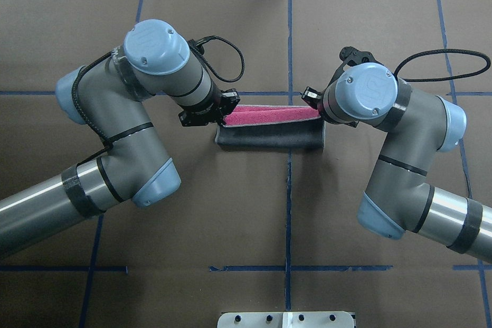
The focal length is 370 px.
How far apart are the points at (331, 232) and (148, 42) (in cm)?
51.5
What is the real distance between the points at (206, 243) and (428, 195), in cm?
47.3
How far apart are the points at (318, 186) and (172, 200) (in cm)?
32.0
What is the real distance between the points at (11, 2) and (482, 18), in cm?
125.2
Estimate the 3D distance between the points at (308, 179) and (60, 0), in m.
0.82
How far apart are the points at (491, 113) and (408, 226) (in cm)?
50.1
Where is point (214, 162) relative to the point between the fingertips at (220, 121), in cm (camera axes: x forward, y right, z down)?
1.5, -1.7, 9.2
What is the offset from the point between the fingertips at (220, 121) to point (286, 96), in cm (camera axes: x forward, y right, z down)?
7.8, 14.4, -6.2
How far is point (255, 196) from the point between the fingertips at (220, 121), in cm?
18.4
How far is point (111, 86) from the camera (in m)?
0.51
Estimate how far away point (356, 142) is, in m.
0.85
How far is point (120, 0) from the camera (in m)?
0.99
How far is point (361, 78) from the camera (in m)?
0.49
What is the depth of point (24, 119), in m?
0.86
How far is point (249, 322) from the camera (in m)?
0.71
